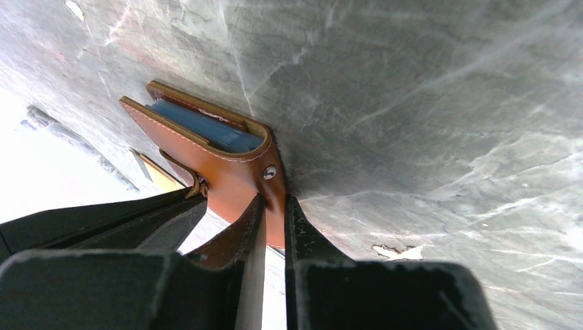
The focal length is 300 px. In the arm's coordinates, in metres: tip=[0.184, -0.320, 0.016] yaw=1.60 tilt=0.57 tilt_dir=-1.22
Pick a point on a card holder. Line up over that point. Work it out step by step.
Card holder: pixel (243, 174)
Where the gripper would land: (287, 189)
Gap right in the picture ≈ -0.009 m
Gap up in the picture ≈ 0.033 m
Picture right, in the arm's axes = (cos(yaw), sin(yaw)) = (cos(1.60), sin(1.60)) = (-0.029, 1.000)
Picture up, in the arm's axes = (-sin(yaw), cos(yaw)) = (-1.000, -0.029)
Move = gap right × picture right + gap up × picture up = -0.009 × (-0.029, 1.000) + 0.033 × (-1.000, -0.029) = (-0.033, -0.010) m
Target = tip + move = (0.184, -0.320) + (-0.033, -0.010) = (0.151, -0.330) m
Distance to move = √((-0.033)² + (-0.010)²) = 0.034 m
Lined up to begin with (within 0.02 m)? 0.034 ≥ 0.02, so no
